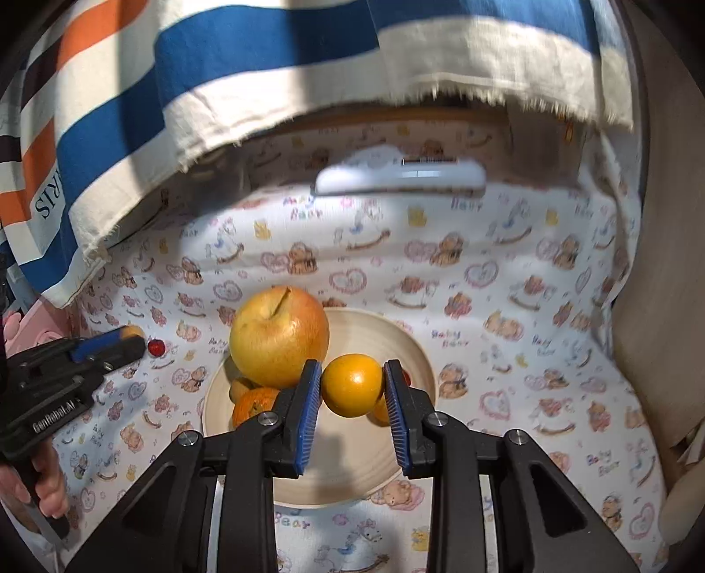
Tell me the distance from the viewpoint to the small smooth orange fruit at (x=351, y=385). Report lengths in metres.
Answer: 0.108 metres
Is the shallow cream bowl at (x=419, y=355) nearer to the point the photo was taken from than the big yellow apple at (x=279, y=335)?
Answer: no
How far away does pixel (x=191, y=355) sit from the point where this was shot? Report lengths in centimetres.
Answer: 28.7 centimetres
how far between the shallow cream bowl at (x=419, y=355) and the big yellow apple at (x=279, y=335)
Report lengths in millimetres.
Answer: 116 millimetres
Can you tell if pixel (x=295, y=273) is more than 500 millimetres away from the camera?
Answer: no
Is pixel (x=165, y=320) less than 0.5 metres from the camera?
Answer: yes
